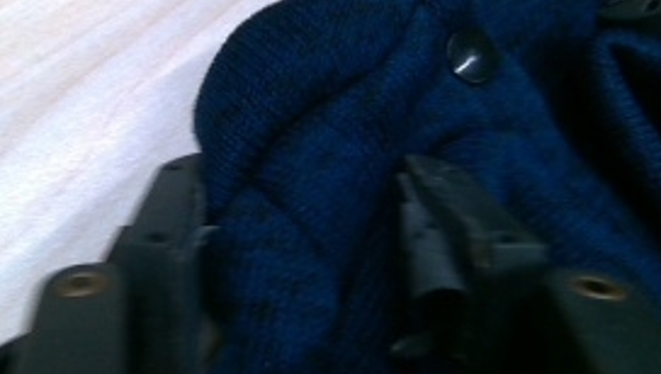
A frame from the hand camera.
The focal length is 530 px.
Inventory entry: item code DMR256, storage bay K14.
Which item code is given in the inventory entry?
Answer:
DMR256
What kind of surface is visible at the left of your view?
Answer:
It is a pale surface with a light wood-like grain.
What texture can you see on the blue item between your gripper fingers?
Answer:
Fine ribbed texture
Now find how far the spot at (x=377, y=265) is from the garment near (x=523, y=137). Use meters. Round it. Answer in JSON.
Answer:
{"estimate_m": 0.04}
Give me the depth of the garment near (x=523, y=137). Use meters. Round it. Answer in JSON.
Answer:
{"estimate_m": 0.10}
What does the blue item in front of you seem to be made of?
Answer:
Fabric
